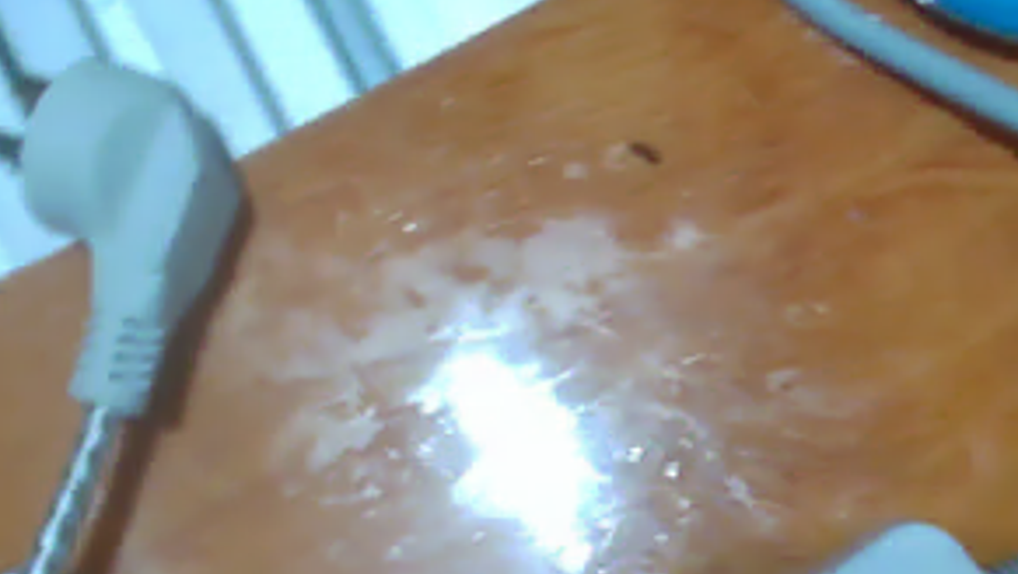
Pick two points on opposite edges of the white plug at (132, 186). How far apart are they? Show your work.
True span ~ 5.4 cm
Edges: (104, 64), (168, 341)
Span in pixels = sqrt((168 - 104)**2 + (341 - 64)**2) = 284 px
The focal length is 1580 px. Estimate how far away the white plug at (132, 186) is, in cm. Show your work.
Depth = focal length * true span / span in pixels = 1580 * 5.4 / 284 = 30.0 cm
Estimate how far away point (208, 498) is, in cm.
32.0
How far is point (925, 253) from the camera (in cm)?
31.6
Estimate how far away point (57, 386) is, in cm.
32.6
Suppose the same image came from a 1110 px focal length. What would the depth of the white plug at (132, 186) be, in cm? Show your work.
Depth = focal length * true span / span in pixels = 1110 * 5.4 / 284 = 21.1 cm
